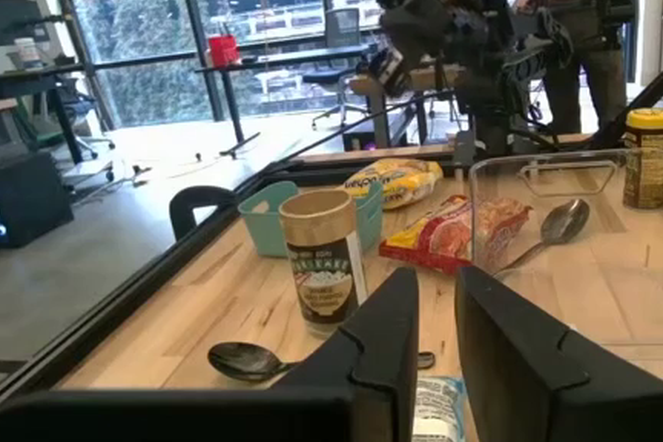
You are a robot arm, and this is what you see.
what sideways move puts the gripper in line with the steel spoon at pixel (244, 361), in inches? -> Left 4.9 in.
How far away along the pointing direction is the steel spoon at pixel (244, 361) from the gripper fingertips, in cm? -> 21.0 cm.
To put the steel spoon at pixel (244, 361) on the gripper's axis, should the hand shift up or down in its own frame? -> Down.
